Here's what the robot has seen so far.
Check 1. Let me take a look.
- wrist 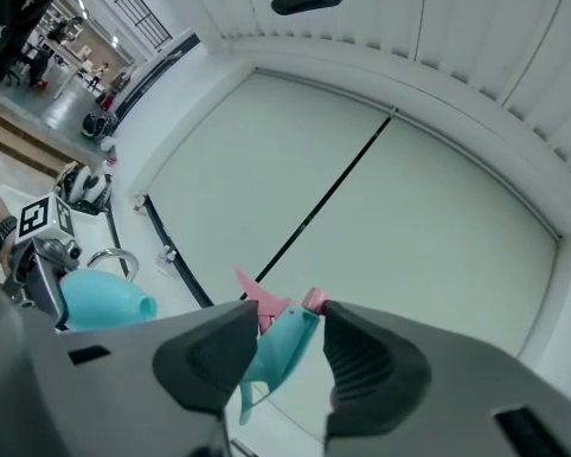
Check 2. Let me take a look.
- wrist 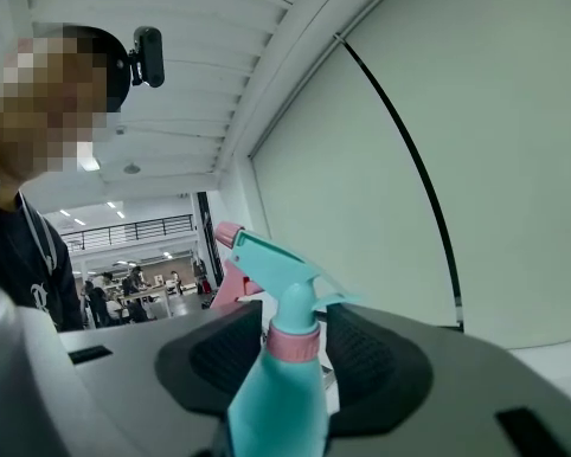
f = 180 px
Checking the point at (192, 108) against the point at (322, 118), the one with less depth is the point at (322, 118).
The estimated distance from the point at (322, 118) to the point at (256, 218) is 1.40 metres.
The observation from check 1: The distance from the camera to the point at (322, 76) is 1.27 metres.
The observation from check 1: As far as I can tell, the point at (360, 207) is 1.06 metres from the camera.
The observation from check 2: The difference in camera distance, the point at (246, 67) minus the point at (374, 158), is 0.31 metres.
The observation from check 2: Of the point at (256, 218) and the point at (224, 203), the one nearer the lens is the point at (256, 218).
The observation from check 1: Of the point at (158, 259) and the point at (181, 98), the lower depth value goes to the point at (158, 259).
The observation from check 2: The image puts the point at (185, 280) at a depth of 7.37 metres.
